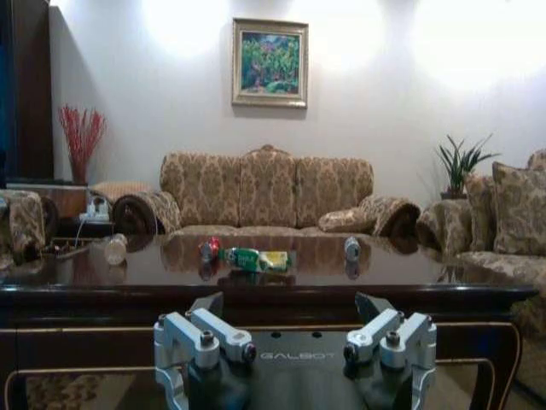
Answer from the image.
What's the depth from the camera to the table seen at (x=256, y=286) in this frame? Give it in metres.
It's 0.813 m away.
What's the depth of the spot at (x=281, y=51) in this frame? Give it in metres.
It's 2.869 m away.
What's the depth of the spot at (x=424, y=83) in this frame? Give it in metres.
It's 2.992 m away.
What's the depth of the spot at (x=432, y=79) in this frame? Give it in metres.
It's 2.998 m away.
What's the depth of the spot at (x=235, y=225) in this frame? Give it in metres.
It's 2.542 m away.
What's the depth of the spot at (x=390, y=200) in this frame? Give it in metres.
It's 2.140 m away.
